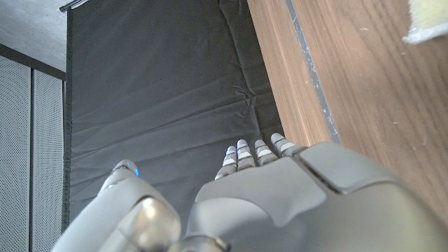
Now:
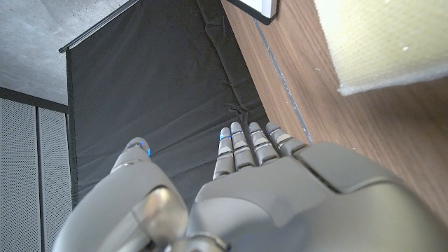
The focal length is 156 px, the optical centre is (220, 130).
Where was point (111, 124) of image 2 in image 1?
[111, 93]
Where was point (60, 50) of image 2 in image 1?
[61, 9]
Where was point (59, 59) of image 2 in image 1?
[59, 20]
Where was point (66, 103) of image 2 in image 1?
[63, 69]
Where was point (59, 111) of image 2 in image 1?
[56, 77]
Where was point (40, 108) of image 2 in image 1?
[36, 70]
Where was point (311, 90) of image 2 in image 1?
[347, 59]
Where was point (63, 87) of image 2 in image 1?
[61, 51]
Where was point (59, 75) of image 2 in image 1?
[58, 37]
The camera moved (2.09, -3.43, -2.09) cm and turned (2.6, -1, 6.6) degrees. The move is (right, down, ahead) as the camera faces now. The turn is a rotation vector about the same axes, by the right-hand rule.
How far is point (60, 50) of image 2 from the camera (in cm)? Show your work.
In image 1: (61, 9)
Lens distortion: small, but non-square pixels can throw off triangulation
Depth ≈ 89.4 cm
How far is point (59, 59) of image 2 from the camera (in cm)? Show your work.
In image 1: (59, 20)
Lens distortion: small, but non-square pixels can throw off triangulation
Depth ≈ 97.6 cm
